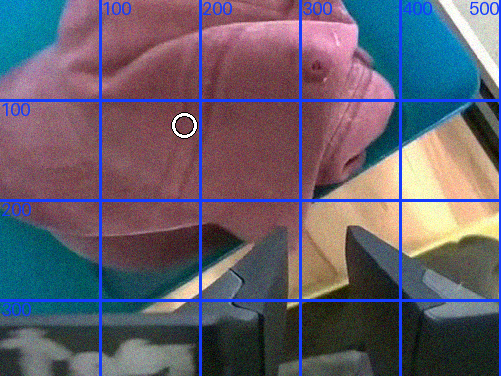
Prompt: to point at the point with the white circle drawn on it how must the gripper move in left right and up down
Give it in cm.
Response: 5.3 cm left and 3.3 cm up

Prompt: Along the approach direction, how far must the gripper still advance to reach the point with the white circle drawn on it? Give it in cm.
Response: 3.6 cm

